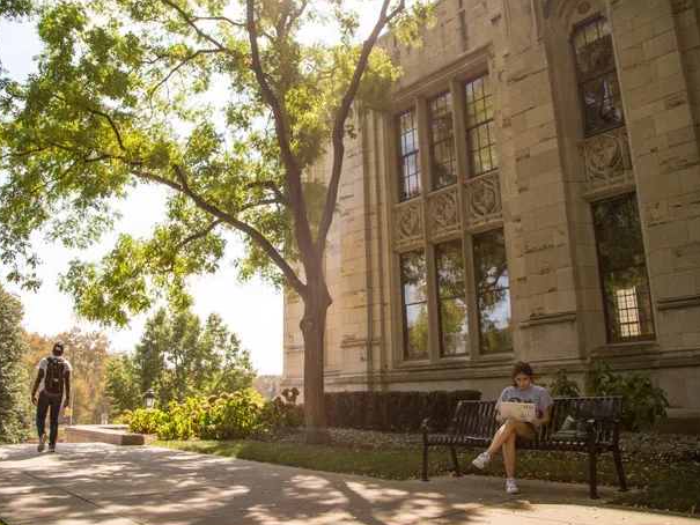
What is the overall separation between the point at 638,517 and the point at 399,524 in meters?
1.92

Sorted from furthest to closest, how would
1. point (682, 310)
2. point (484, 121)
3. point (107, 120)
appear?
point (484, 121)
point (107, 120)
point (682, 310)

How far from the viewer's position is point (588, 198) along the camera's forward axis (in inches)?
495

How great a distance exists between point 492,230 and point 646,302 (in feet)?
13.5

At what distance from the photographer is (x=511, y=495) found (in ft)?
19.5

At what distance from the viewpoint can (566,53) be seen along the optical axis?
13485mm

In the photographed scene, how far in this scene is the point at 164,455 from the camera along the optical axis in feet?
33.1

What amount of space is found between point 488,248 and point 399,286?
302 centimetres

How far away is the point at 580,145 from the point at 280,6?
291 inches

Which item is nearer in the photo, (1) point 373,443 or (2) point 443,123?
(1) point 373,443

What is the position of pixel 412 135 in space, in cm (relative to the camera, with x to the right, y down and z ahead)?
(183, -375, 1731)

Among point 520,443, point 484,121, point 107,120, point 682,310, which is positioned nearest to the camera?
point 520,443

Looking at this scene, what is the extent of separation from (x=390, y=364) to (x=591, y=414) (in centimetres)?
964

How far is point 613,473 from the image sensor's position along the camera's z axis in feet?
22.8

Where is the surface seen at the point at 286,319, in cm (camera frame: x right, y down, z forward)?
(-224, 201, 2030)

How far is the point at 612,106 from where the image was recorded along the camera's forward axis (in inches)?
500

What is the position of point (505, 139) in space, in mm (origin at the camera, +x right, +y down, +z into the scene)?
(3747, -2993, 14333)

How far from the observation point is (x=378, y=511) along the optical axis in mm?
5150

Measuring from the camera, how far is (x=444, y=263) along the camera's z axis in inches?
623

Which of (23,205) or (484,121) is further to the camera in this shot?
(484,121)

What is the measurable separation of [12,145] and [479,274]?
37.5ft

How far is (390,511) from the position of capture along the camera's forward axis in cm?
514

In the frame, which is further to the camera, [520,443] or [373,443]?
[373,443]
